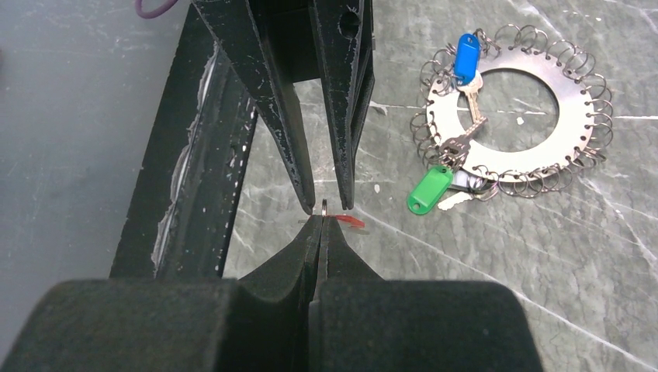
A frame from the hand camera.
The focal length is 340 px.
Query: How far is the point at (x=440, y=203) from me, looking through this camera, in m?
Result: 0.294 m.
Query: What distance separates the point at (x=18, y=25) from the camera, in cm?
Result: 46.7 cm.
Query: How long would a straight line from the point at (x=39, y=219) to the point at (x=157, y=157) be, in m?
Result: 0.154 m.
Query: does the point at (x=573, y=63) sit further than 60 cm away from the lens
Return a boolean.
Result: False
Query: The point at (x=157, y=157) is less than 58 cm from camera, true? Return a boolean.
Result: True
